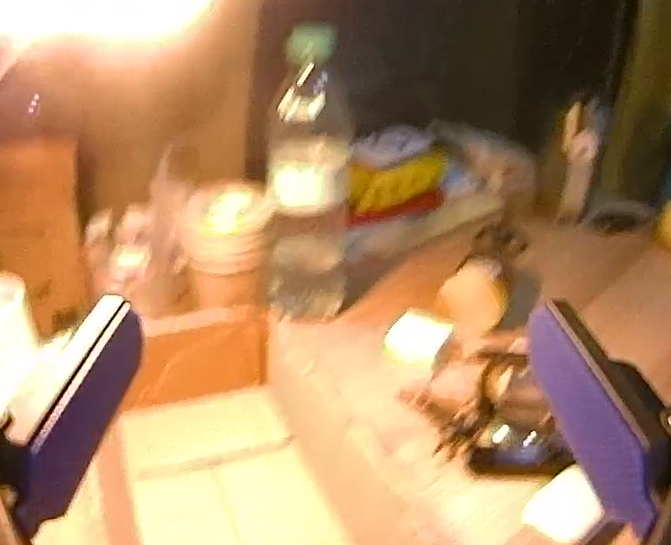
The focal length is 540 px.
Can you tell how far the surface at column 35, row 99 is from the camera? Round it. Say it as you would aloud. Thirty-nine centimetres
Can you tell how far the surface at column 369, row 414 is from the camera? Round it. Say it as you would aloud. Thirty-seven centimetres
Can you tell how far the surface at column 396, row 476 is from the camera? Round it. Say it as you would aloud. Twenty-four centimetres
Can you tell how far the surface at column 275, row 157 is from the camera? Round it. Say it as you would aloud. Thirty-eight centimetres
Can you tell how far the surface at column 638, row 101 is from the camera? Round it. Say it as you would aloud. One hundred seven centimetres
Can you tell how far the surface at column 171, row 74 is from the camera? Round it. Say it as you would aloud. Forty-six centimetres
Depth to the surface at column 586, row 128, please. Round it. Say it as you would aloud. Fifty-five centimetres
